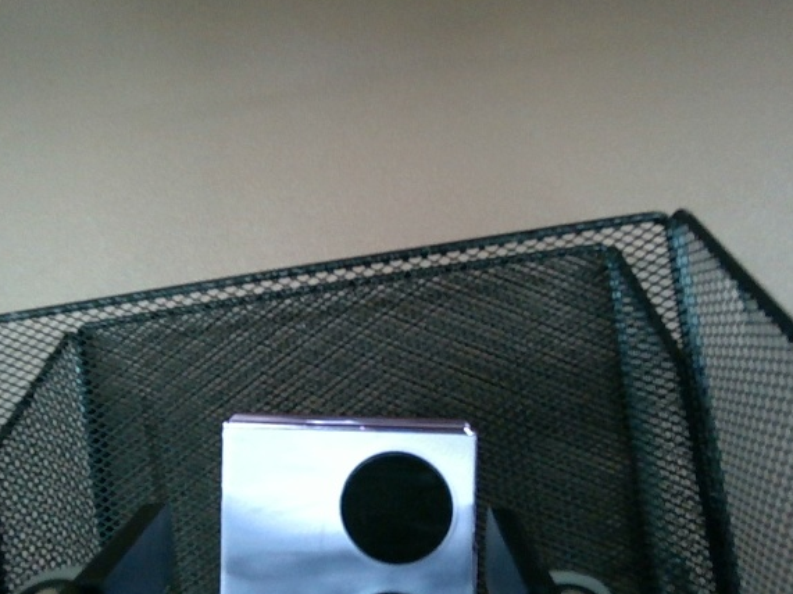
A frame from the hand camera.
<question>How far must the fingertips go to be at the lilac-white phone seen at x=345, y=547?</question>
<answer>Looks like 1.6 centimetres.</answer>
